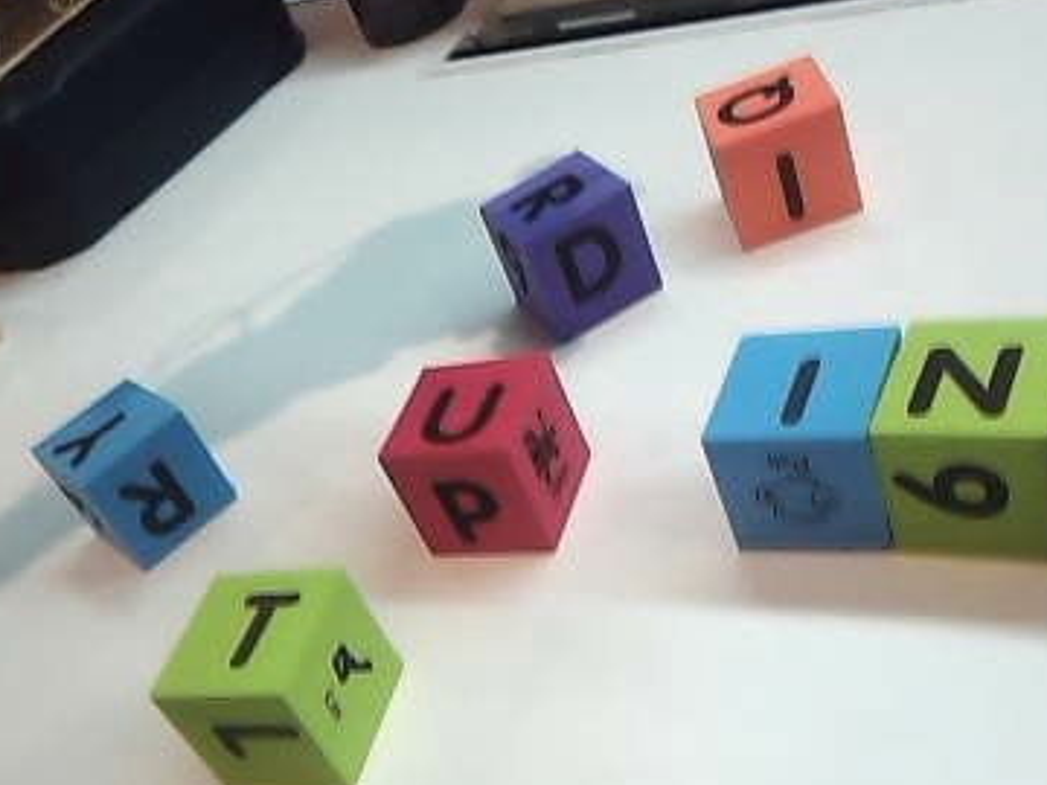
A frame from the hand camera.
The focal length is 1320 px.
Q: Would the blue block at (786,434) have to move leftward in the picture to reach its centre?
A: yes
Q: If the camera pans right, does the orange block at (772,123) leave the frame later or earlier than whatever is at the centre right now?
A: later
